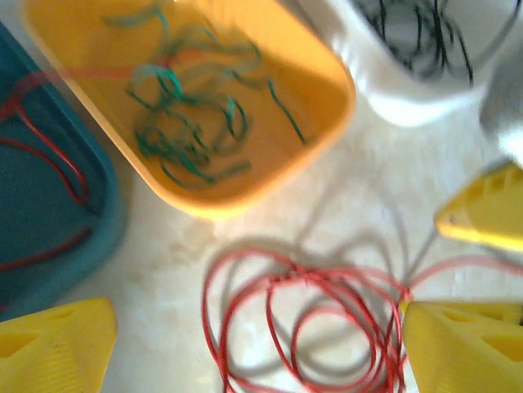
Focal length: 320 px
Should the camera pan left to bring the dark teal plastic tub at (41, 217) to the centre of the shot? yes
Which way should the wrist camera pan, right or left, to push the orange bin at (69, 30) out of the image soonest? right
Which direction, right or left, would you tug the dark teal plastic tub at (41, 217) to get it farther from the middle of the image? left
